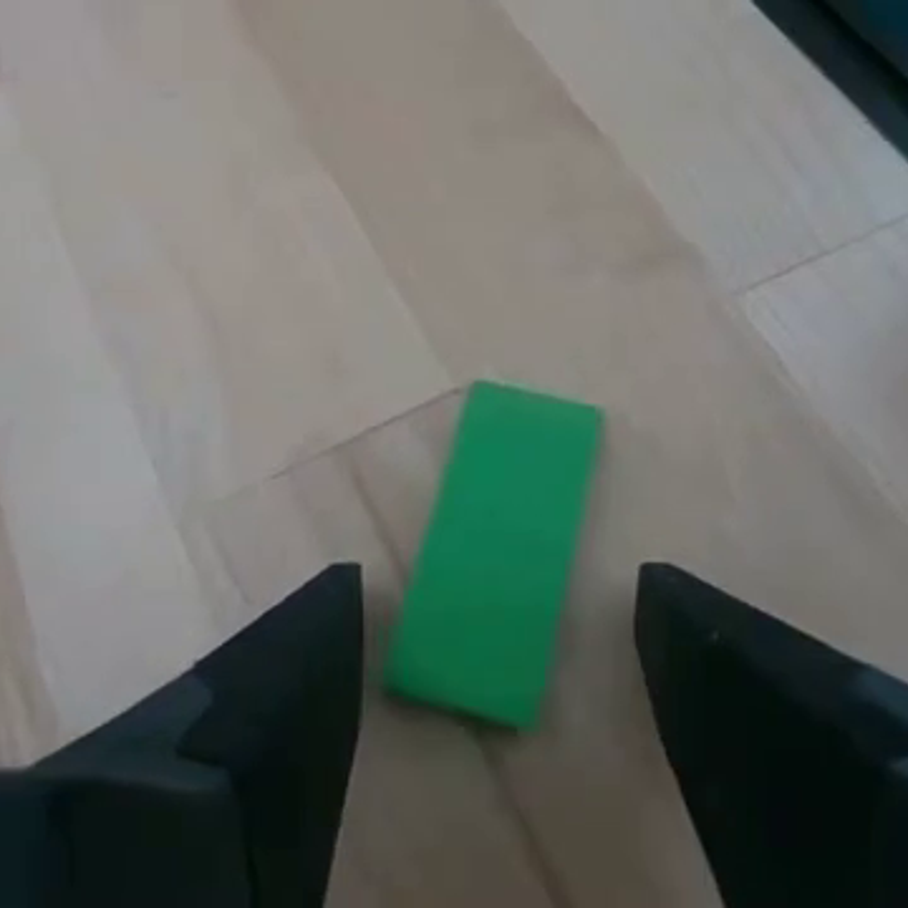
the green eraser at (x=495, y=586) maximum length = 0.05 metres
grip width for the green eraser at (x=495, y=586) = 0.02 metres
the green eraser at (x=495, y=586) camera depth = 0.11 metres
